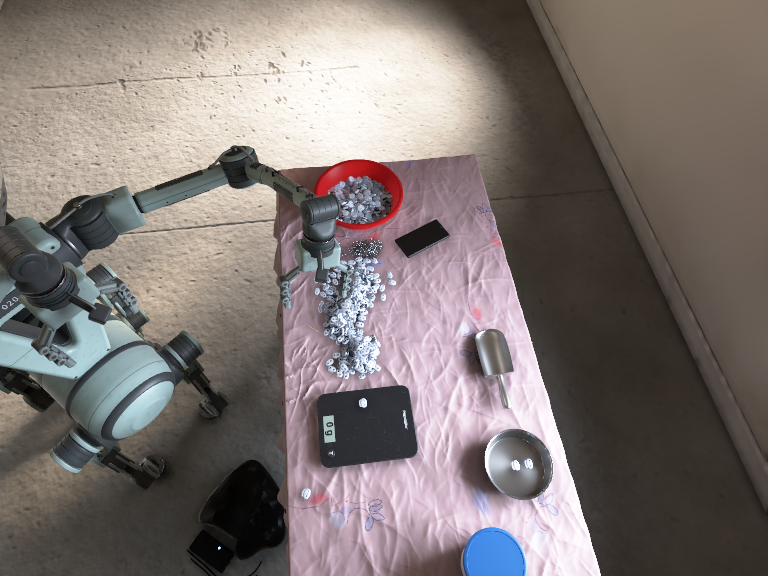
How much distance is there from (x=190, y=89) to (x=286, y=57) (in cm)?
58.4

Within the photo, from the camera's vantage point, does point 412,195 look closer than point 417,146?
Yes

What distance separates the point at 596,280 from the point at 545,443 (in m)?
1.265

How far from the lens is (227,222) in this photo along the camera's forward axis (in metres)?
2.333

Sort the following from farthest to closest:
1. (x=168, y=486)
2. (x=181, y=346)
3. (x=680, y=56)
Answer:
(x=680, y=56) → (x=168, y=486) → (x=181, y=346)

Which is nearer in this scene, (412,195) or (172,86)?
(412,195)

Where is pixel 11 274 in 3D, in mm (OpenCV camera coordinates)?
(-464, -17, 627)

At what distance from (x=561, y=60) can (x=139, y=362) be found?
9.045ft

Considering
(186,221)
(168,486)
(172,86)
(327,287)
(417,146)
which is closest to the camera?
(327,287)

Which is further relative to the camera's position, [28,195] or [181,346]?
[28,195]

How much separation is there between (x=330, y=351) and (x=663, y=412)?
1410mm

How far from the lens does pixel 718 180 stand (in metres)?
1.843

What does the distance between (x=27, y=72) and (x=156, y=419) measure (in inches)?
89.41

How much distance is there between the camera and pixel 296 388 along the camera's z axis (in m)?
1.215

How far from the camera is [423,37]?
10.129 feet

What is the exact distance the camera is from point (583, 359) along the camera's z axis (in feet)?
6.662

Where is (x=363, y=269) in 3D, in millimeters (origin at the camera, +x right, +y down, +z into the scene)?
(-56, -50, 1369)

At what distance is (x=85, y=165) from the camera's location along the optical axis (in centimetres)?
248.9

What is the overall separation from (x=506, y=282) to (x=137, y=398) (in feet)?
3.348

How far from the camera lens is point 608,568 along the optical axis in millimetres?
1655

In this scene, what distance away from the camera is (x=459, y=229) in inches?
57.87

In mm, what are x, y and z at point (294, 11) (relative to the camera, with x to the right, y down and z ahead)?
(-567, -1751, 3191)

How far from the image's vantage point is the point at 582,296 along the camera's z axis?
7.153 feet
